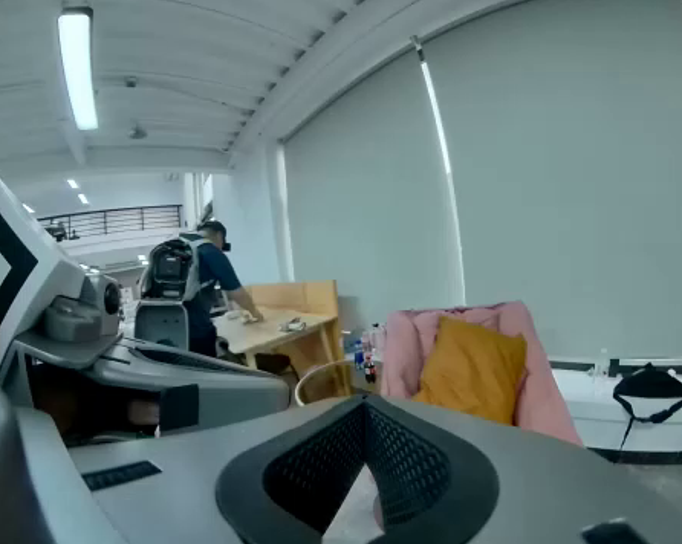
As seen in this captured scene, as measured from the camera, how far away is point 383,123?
1469mm

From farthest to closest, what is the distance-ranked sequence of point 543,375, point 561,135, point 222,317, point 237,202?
point 237,202 > point 222,317 > point 561,135 > point 543,375

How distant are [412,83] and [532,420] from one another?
1.903 meters

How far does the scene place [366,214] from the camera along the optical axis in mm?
1697

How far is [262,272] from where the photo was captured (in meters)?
2.640

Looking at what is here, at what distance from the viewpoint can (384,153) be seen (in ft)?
4.937

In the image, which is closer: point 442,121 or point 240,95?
point 442,121

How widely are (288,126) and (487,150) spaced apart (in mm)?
1958

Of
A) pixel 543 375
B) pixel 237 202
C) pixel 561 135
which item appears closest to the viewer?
pixel 543 375

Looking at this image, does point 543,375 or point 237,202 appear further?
point 237,202

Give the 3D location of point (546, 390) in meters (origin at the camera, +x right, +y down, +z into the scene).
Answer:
(0.664, 0.394, 0.531)

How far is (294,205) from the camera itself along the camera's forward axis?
2321 millimetres

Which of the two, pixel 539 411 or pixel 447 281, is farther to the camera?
pixel 447 281

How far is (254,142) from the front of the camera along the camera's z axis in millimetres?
2494

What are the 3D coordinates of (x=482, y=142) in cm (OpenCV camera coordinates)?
(74.3, -71.2, 101.8)

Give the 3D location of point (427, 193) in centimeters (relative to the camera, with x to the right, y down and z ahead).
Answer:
(52.5, -49.4, 132.8)

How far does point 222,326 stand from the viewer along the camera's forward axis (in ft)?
6.045

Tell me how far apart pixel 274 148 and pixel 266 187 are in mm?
460

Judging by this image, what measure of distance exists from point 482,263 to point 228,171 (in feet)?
10.797

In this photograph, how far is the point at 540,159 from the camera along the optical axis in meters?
0.819

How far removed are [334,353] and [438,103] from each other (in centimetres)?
187.5

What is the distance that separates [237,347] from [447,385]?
1.127 metres

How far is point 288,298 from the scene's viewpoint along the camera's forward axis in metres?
2.205
